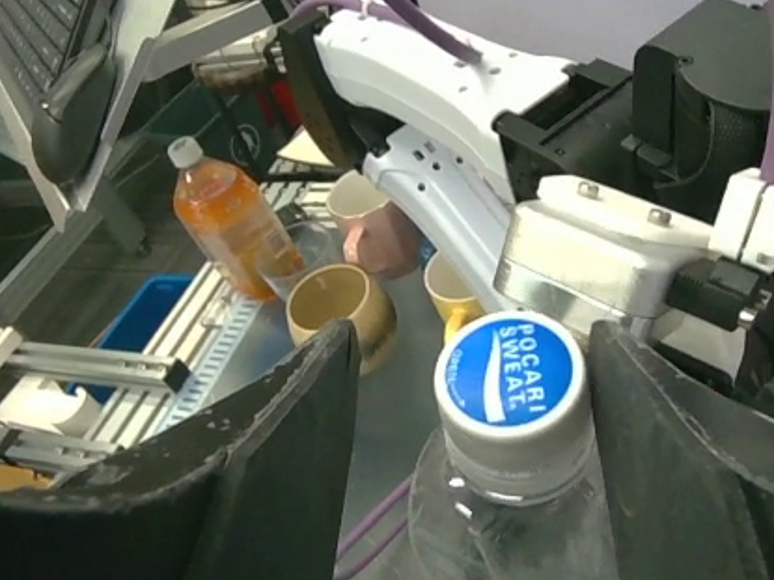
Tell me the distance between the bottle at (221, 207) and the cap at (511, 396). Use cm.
Roughly 69.4 centimetres.
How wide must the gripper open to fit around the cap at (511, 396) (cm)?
The cap at (511, 396): about 2.7 centimetres.
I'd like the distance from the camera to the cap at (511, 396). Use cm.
I'd estimate 13.1 centimetres.
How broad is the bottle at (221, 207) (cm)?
I'd estimate 8.4 centimetres.
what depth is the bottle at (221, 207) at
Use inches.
Maybe 30.2 inches.
